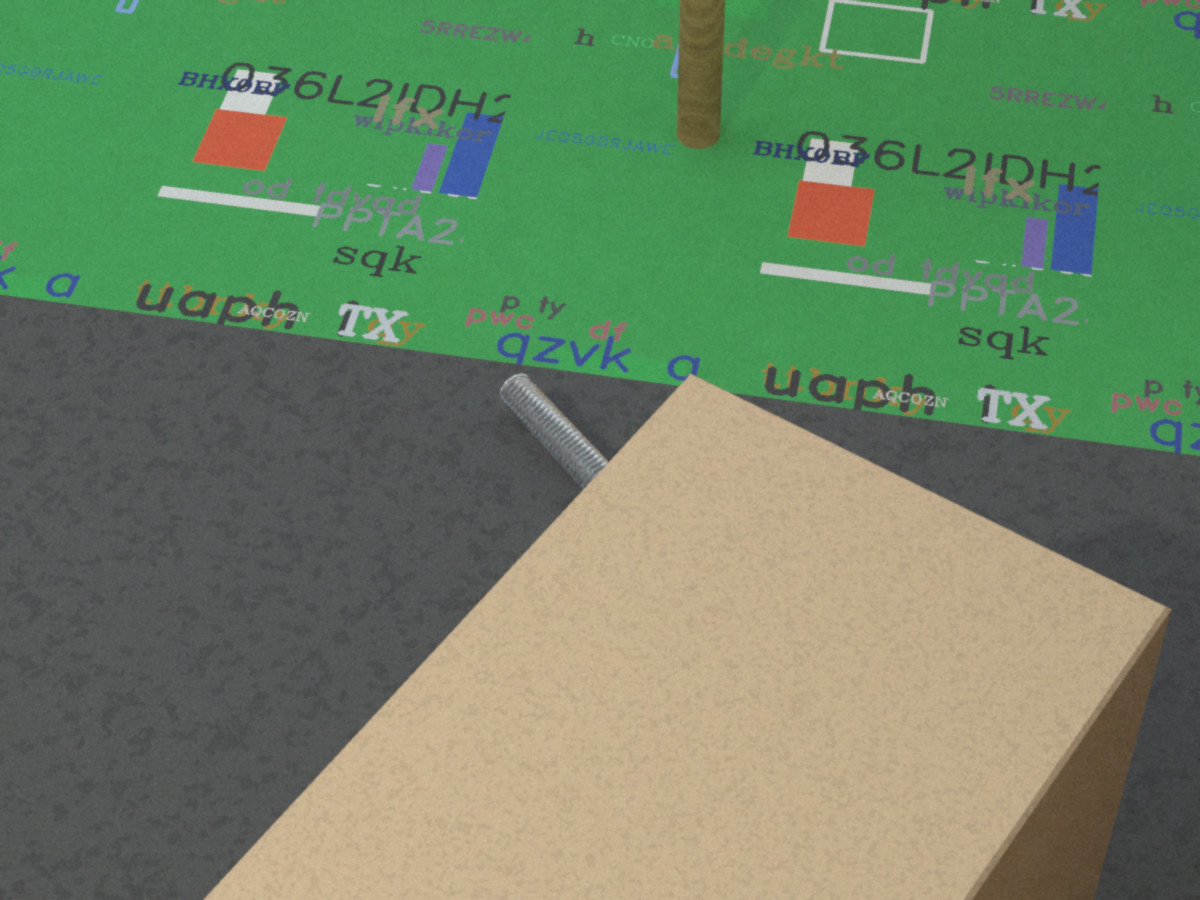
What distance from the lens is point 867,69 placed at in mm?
1624

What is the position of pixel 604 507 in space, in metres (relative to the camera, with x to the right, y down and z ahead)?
(0.001, 0.009, 0.393)

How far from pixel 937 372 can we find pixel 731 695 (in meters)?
1.088

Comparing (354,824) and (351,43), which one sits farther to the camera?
(351,43)

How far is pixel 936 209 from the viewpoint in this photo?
5.027 ft

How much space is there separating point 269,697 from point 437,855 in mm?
136

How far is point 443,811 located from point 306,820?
0.020 m

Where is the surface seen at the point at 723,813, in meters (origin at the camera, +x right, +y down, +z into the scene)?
(0.018, 0.052, 0.354)

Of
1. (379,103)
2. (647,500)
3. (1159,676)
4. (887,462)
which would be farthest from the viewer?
(379,103)

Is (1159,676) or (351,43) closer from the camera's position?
(1159,676)

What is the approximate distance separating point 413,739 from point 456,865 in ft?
0.075

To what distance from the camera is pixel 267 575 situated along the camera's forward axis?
49.9cm

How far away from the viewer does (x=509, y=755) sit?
1.184 ft

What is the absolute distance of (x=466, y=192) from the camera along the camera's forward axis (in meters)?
1.545

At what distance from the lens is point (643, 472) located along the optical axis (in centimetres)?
39.8

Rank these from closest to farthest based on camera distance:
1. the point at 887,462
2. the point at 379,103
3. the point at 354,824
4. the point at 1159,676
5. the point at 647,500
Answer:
1. the point at 354,824
2. the point at 647,500
3. the point at 1159,676
4. the point at 887,462
5. the point at 379,103

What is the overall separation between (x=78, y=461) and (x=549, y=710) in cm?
18.8

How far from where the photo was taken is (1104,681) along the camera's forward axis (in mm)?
369

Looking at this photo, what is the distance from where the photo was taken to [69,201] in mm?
1542

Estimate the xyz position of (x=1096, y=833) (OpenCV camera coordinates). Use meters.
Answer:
(0.083, 0.064, 0.412)

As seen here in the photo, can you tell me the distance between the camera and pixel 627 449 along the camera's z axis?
1.316ft

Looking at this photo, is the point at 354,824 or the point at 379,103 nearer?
the point at 354,824
